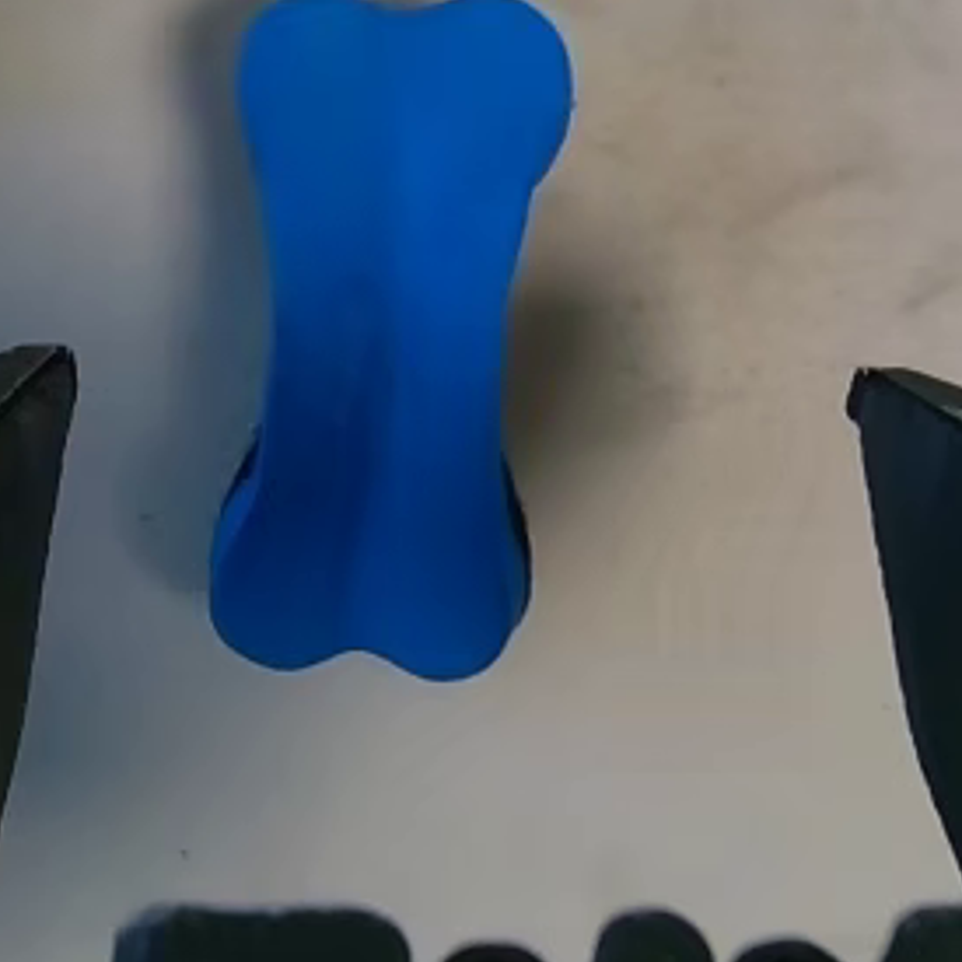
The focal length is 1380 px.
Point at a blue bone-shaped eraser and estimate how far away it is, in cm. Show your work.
Position in the image: (379, 351)
Edge pixels: (375, 656), (408, 6)
Span in the image = sqrt((408 - 375)**2 + (656 - 6)**2) = 651 px
True span ~ 6.9 cm
Distance = focal length * true span / span in the image = 1380 * 6.9 / 651 = 14.6 cm
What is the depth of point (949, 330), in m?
0.165
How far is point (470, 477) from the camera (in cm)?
14.5
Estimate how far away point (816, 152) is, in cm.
16.4
